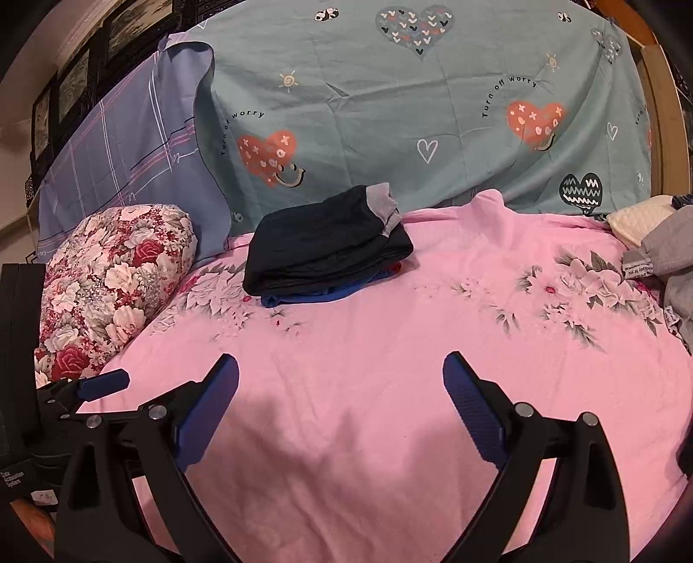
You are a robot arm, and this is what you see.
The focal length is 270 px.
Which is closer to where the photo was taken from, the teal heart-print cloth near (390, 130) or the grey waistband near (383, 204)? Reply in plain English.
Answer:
I'd say the grey waistband.
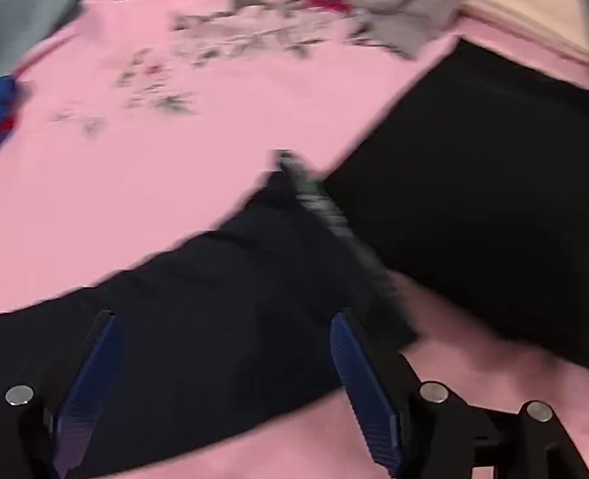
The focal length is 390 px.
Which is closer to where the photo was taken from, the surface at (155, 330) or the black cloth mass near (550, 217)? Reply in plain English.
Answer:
I'd say the black cloth mass near (550, 217).
